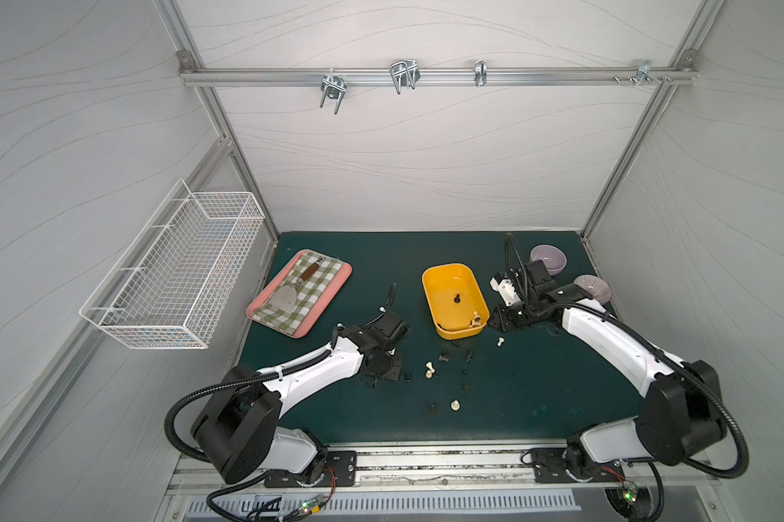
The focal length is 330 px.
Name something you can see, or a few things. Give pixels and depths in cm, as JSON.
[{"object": "yellow plastic storage box", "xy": [458, 307], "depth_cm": 104.2}, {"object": "purple ribbed bowl", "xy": [599, 289], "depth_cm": 104.5}, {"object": "pink tray", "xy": [343, 275], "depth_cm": 110.9}, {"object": "purple bowl upright", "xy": [553, 260], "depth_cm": 112.0}]
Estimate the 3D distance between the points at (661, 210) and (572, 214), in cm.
32.0
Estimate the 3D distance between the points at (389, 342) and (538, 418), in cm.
46.0
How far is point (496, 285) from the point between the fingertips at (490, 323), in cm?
11.1
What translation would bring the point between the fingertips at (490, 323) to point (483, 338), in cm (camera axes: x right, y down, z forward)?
0.3, 6.2, 10.3
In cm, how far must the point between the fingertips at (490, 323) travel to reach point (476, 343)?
12.5
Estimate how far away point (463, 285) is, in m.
1.09
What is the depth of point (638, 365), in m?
0.47
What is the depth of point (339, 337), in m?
0.60
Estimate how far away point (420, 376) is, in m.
0.89
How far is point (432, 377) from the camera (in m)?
0.89
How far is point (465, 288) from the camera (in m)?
1.08
